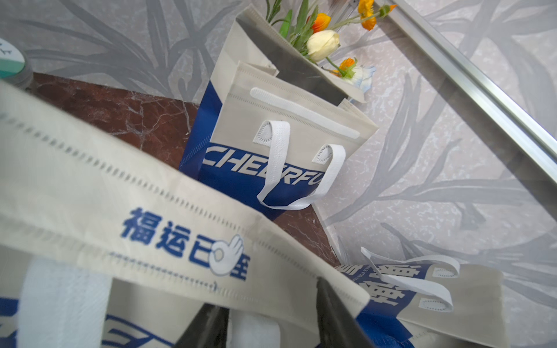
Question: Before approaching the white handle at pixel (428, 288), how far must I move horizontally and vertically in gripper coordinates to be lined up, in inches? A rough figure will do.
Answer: The alignment correction needed for the white handle at pixel (428, 288) in the tool frame is 7in to the right and 5in down.

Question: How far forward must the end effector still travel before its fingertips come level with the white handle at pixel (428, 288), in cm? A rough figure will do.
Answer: Something like 9cm.

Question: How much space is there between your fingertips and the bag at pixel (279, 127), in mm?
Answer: The fingertips are 146mm from the bag at pixel (279, 127).

